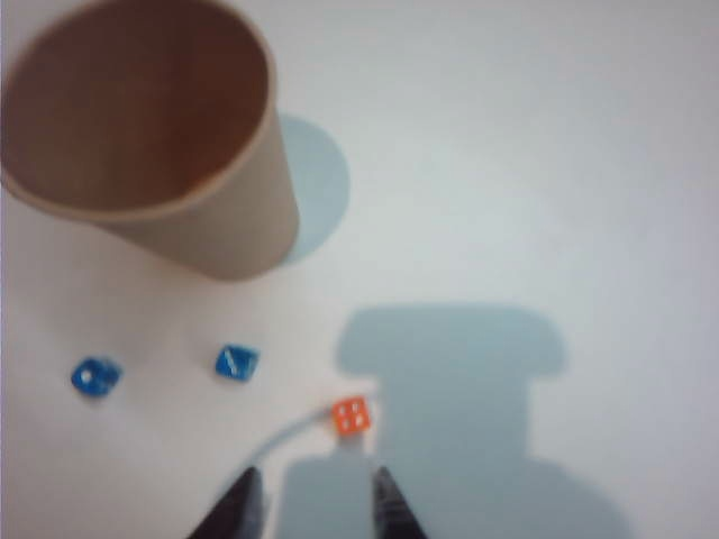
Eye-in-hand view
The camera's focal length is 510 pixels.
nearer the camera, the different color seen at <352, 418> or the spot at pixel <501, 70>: the different color seen at <352, 418>
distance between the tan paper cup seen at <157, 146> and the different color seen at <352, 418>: 12.6 cm
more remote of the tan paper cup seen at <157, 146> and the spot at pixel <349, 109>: the spot at pixel <349, 109>
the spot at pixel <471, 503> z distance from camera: 18.6 cm
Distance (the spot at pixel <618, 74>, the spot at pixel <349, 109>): 12.5 cm
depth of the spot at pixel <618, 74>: 23.7 cm
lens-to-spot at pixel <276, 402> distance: 20.1 cm
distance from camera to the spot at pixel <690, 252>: 20.9 cm
